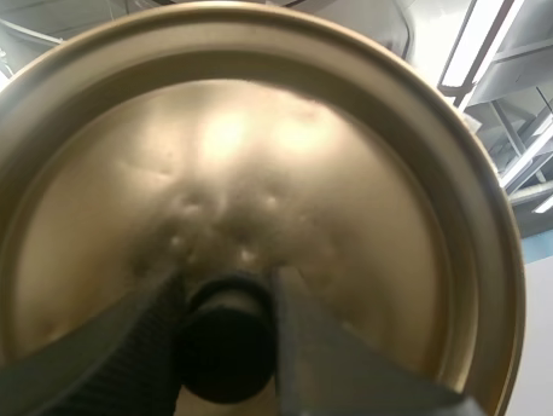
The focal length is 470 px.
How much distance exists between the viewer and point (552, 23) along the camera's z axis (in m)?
2.30

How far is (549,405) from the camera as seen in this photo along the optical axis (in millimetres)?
531

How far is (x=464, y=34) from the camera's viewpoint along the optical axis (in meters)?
1.93

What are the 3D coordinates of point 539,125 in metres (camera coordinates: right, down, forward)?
(2.238, -0.705, 3.911)

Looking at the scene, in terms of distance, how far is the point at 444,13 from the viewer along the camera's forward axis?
82.23 inches

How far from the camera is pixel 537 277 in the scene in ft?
1.92

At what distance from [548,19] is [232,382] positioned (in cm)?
273.2

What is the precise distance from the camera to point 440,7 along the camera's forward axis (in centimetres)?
210.1

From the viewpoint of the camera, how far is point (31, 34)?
2.40 m

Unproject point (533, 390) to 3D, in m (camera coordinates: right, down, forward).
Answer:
(0.292, 0.207, 0.538)

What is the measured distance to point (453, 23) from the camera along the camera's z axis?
209.2cm

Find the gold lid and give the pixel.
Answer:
[252, 159]
